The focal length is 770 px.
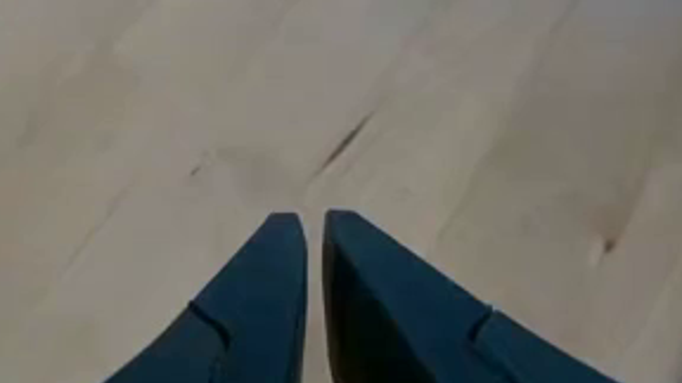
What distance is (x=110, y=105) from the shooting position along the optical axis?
0.892 ft

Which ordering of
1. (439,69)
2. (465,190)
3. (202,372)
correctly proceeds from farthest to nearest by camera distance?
(439,69), (465,190), (202,372)

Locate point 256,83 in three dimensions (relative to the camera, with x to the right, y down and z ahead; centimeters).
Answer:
(-3.2, -4.0, 28.3)

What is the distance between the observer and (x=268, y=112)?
27.7 centimetres

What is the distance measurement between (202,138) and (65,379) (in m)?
0.093

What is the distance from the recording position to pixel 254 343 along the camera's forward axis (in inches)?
2.66

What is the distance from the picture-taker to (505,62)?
29.7 centimetres

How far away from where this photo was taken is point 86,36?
0.288 meters

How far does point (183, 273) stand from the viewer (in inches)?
9.53

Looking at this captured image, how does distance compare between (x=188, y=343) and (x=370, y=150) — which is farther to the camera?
(x=370, y=150)

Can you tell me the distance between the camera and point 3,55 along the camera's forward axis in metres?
0.279

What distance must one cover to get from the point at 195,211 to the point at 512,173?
108mm

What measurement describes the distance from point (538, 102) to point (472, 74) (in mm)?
25

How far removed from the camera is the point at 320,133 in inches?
10.78

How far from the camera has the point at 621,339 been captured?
9.69 inches

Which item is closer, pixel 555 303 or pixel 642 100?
pixel 555 303

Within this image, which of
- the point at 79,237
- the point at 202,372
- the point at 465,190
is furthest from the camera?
the point at 465,190

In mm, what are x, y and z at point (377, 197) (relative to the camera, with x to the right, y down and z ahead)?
(11, 1, 263)

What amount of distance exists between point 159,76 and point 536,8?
0.151 meters

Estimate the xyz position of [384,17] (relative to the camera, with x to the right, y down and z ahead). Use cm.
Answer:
(1.6, -6.9, 30.4)

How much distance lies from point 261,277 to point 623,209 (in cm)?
21.1

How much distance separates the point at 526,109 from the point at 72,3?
0.593 feet
